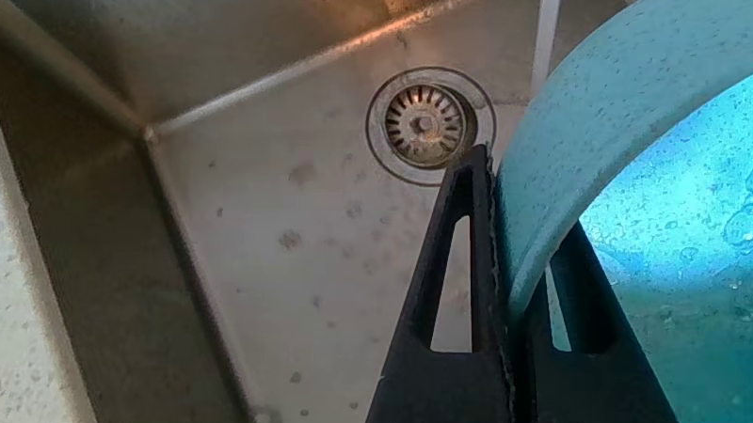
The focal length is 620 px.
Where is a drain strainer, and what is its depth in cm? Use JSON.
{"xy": [431, 116], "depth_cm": 58.5}
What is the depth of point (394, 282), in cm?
52.8
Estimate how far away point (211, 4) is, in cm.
46.6
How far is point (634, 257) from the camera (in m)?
0.160
